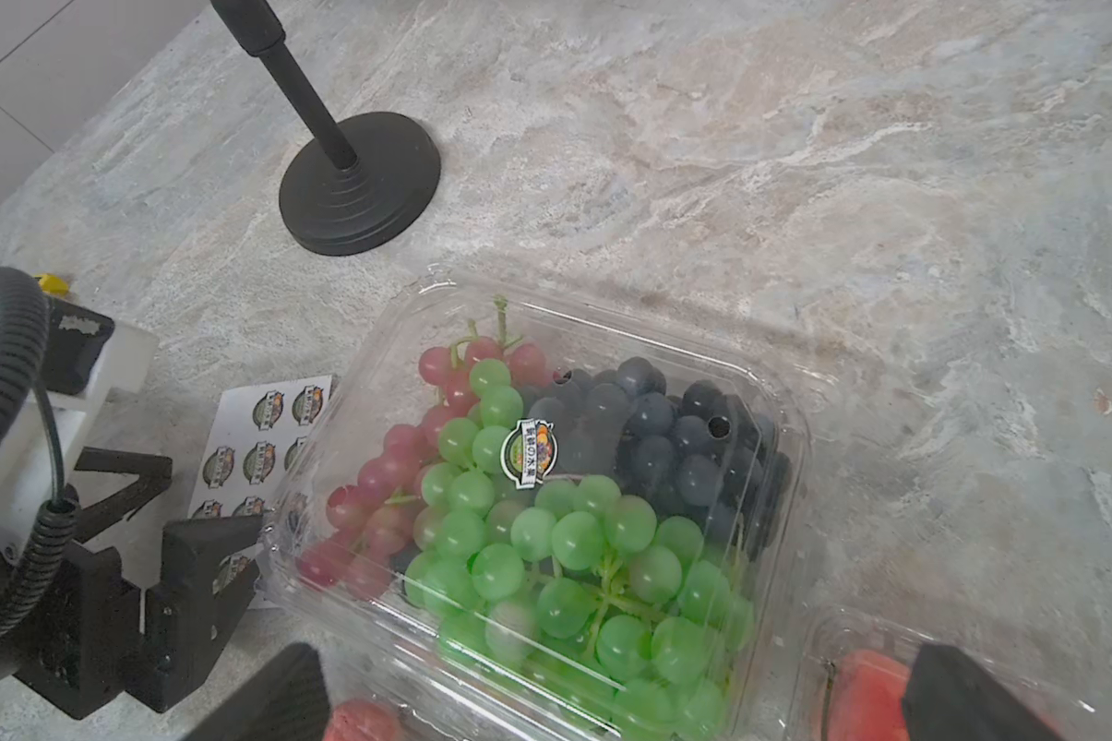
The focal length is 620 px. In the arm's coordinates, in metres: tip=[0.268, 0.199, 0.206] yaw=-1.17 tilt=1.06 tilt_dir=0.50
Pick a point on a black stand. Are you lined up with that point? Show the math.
Black stand: pixel (360, 182)
Where the gripper would land if it went straight down: (686, 721)
Gap right in the picture ≈ -0.209 m
Gap up in the picture ≈ 0.298 m
Picture right, in the arm's axes = (cos(yaw), sin(yaw)) = (cos(-1.17), sin(-1.17)) = (0.390, -0.921)
Picture up, in the arm's axes = (-sin(yaw), cos(yaw)) = (0.921, 0.390)
Move = gap right · picture right + gap up · picture up = -0.209 · (0.390, -0.921) + 0.298 · (0.921, 0.390) = (0.193, 0.309) m
Target = tip + move = (0.268, 0.199) + (0.193, 0.309) = (0.461, 0.508) m
Distance to move = √(0.193² + 0.309²) = 0.364 m
Lined up (within 0.02 m)? 0.364 ≥ 0.02, so no
